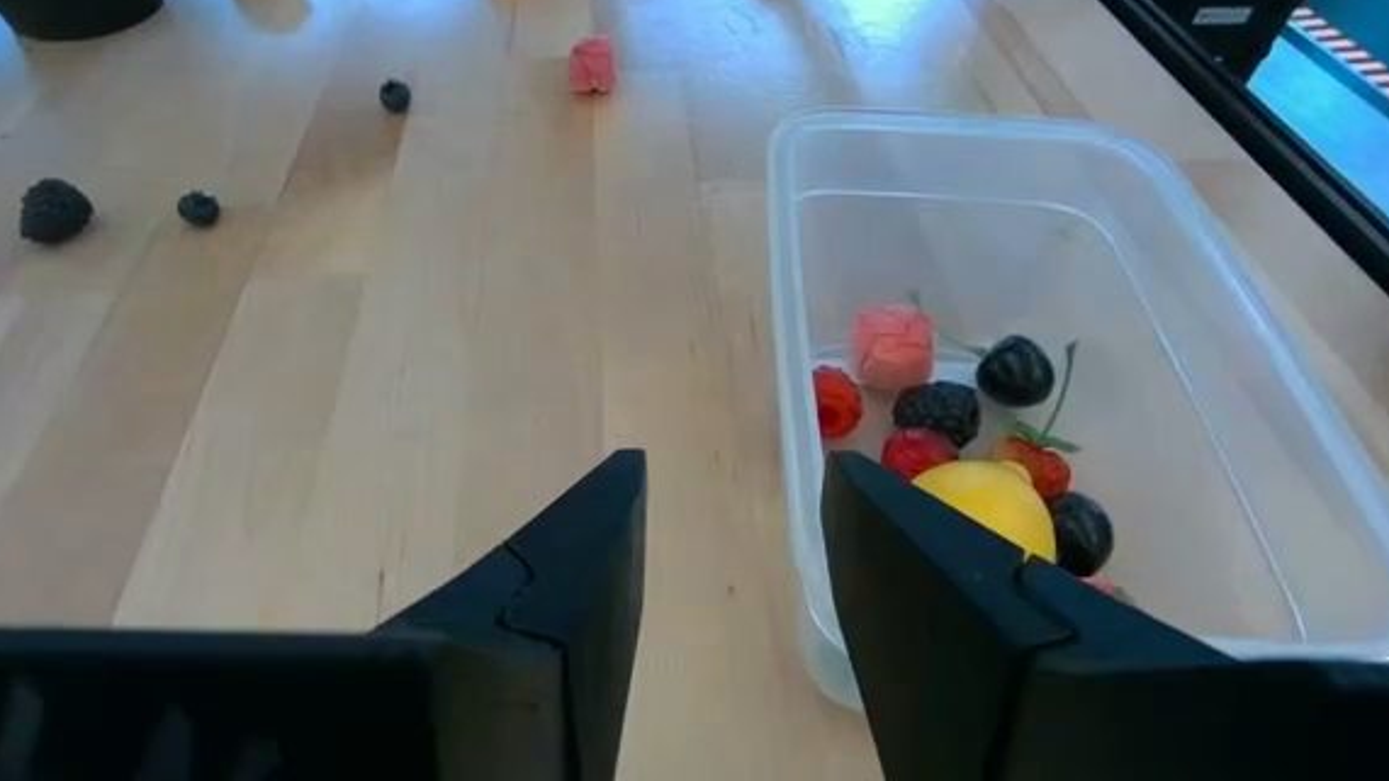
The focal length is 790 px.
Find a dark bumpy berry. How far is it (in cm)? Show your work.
Location: (935, 405)
Opposite edges: (901, 396), (978, 421)
Span in the image = sqrt((978 - 901)^2 + (421 - 396)^2) = 81 px
True span ≈ 2.7 cm
Distance from the camera = focal length * true span / span in the image = 790 * 2.7 / 81 = 26.3 cm
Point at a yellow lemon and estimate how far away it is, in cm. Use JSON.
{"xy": [983, 487], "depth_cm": 23.1}
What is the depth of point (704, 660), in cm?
22.7
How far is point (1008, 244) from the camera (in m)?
0.28
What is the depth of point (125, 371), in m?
0.29
